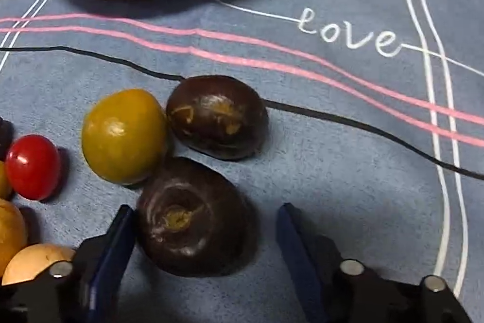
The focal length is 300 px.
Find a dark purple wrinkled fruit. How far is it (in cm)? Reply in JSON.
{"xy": [191, 212], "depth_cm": 10.0}
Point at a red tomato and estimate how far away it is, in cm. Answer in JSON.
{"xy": [32, 164], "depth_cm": 12.2}
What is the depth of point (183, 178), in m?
0.106
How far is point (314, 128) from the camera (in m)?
0.134
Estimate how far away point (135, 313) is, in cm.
10.7
